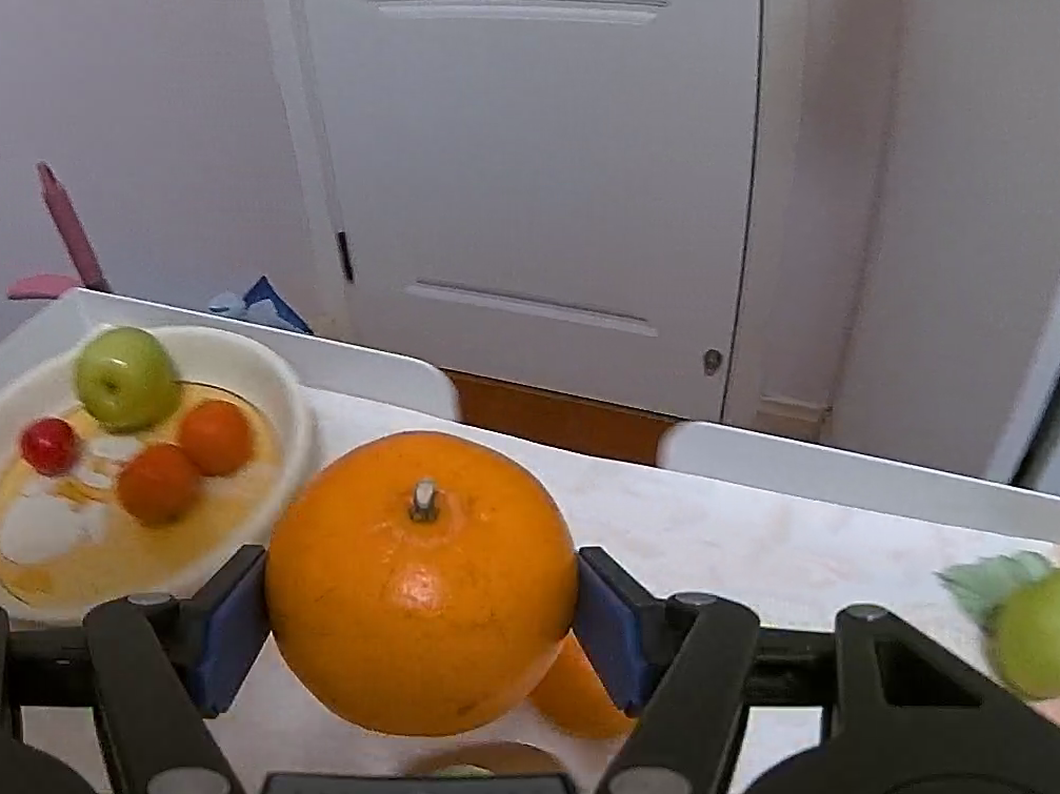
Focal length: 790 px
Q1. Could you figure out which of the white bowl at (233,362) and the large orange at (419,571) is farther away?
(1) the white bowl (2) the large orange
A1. 1

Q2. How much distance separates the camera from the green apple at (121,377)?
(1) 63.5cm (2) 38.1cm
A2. 2

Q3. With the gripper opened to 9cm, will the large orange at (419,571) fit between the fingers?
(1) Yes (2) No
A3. 1

